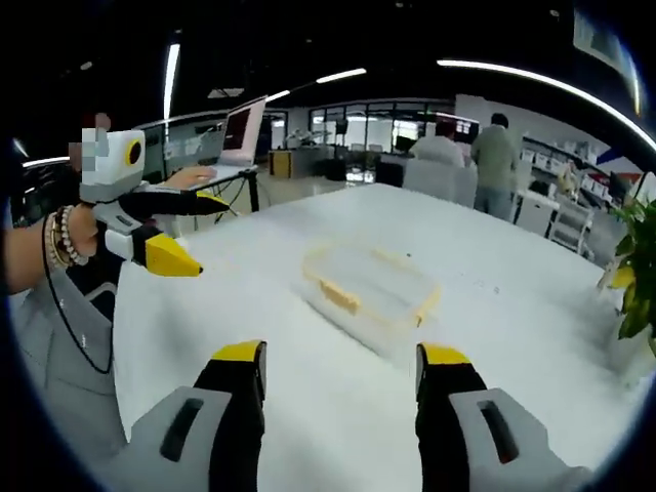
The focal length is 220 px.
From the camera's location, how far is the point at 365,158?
4.95 metres

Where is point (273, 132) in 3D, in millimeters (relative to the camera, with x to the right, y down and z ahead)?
(-1801, -3339, 5373)

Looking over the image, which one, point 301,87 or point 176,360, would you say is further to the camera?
point 301,87

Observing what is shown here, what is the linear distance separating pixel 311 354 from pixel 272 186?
4717 mm

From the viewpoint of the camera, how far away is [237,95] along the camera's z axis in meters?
4.36

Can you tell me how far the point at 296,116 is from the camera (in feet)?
17.84

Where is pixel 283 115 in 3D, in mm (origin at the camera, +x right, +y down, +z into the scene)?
(-1524, -3876, 5268)

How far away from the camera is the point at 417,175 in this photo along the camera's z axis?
4.122ft

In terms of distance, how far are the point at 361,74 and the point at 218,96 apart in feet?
12.39

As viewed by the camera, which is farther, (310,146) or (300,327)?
(310,146)

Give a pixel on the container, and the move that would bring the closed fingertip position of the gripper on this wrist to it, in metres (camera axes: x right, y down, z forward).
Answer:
(371, 290), offset (0.047, 0.012, 0.224)

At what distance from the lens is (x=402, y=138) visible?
4782 mm

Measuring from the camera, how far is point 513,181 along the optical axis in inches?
65.26

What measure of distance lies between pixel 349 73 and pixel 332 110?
1665 mm

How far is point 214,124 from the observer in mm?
4522

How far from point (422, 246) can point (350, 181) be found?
14.945 feet

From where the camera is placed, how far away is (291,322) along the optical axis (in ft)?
0.94

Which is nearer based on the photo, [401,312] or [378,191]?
[401,312]
